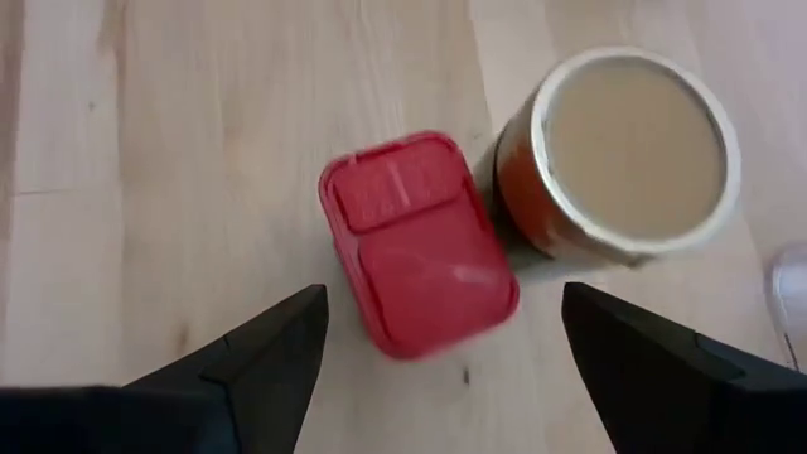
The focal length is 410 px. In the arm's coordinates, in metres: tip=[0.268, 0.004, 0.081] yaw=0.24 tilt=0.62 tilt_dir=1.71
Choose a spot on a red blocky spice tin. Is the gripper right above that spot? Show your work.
Red blocky spice tin: pixel (416, 240)
Going straight down, the gripper lands at: (438, 302)
Error right in the picture: about -0.007 m
Error up in the picture: about 0.018 m
Picture right, in the arm's axes = (cos(yaw), sin(yaw)) = (cos(0.24), sin(0.24)) = (0.971, 0.238)
Picture up, in the arm's axes = (-sin(yaw), cos(yaw)) = (-0.238, 0.971)
Move = error right * picture right + error up * picture up = -0.007 * (0.971, 0.238) + 0.018 * (-0.238, 0.971) = (-0.011, 0.016) m
New position = tip + move = (0.268, 0.004) + (-0.011, 0.016) = (0.257, 0.020) m
Distance to move = sqrt((-0.011)^2 + 0.016^2) = 0.019 m
Lined up (within 0.02 m)? 0.019 < 0.02, so yes
